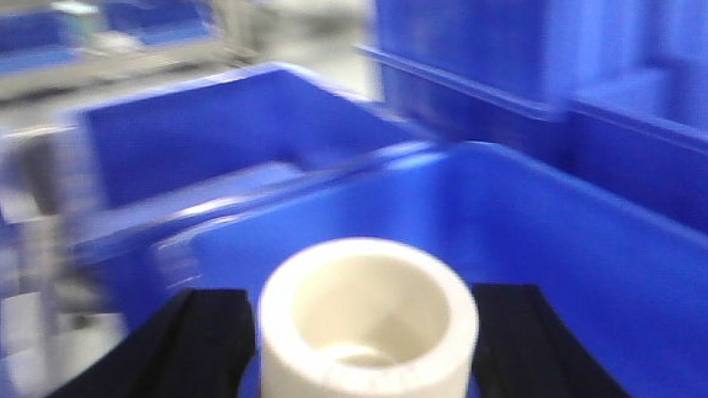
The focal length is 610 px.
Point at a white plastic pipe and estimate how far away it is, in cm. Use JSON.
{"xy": [368, 340], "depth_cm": 11.4}
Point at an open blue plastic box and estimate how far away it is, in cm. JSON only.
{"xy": [608, 254], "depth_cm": 49.3}
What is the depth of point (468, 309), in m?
0.103
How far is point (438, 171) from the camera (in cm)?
63.1
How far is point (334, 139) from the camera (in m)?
0.897
